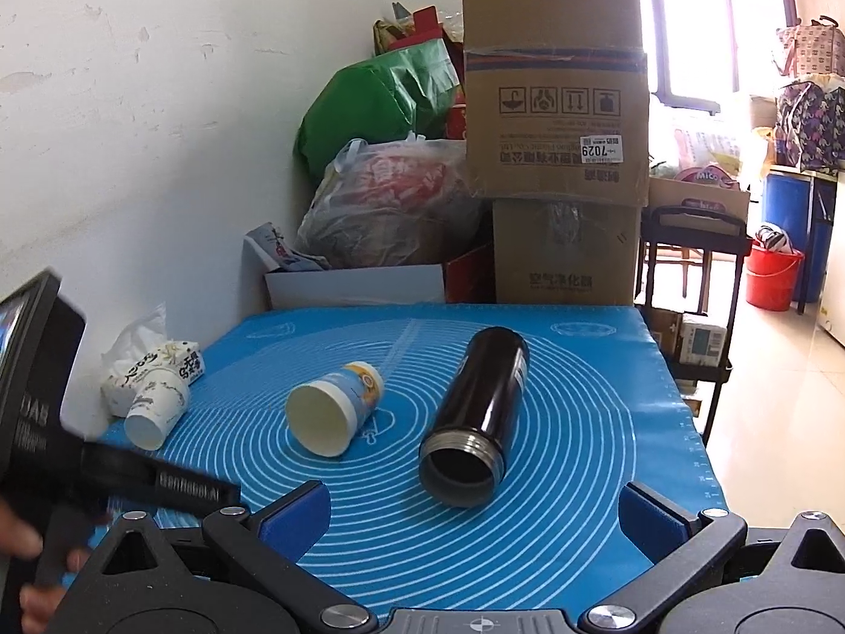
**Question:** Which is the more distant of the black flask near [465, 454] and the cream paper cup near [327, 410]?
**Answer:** The cream paper cup, by depth.

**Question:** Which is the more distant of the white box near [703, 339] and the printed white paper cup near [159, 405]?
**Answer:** The white box, by depth.

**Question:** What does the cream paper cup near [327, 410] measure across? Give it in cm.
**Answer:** Approximately 6.1 cm.

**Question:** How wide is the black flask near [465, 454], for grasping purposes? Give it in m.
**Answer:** The black flask near [465, 454]: about 0.060 m.

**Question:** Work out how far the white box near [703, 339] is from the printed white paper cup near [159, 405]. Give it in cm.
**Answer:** Looks like 84.2 cm.

